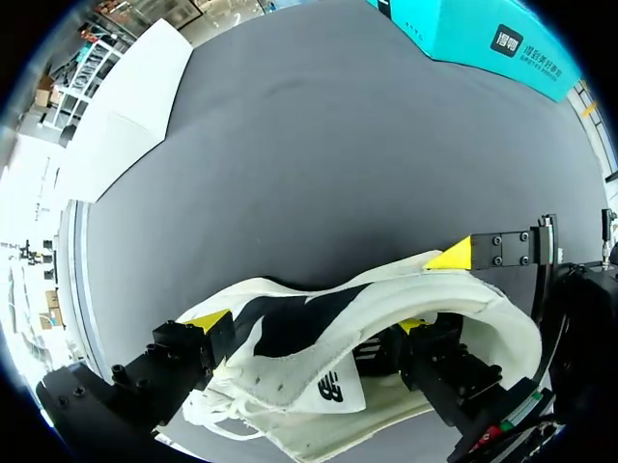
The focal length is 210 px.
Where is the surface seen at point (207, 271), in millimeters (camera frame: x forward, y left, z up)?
(197, 107, -37)

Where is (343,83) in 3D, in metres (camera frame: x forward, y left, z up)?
(0.175, -0.039, 0.168)

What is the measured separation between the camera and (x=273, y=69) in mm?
199

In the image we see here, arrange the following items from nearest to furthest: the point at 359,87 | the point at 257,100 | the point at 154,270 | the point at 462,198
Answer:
the point at 462,198
the point at 359,87
the point at 257,100
the point at 154,270

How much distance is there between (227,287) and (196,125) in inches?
8.64

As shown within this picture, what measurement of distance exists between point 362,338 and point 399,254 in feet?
0.33

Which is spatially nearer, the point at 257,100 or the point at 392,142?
the point at 392,142

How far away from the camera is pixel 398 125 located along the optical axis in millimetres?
160

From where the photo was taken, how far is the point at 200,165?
21.1cm

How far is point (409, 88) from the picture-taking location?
0.517 ft

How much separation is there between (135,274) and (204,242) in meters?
0.18

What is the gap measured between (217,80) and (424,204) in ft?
1.07

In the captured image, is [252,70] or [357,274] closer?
[357,274]

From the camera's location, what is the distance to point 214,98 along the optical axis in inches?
8.60

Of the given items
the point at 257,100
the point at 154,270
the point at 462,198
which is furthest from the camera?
the point at 154,270

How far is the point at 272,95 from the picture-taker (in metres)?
0.20

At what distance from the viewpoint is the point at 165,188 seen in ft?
0.74

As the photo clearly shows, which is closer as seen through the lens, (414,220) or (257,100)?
(414,220)

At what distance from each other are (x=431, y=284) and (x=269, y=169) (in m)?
0.17

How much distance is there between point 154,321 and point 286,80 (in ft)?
1.23

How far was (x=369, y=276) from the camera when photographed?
15.2cm

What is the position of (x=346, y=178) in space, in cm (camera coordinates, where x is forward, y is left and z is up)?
(16.9, -3.3, 5.0)

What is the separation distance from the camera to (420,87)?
0.15 metres
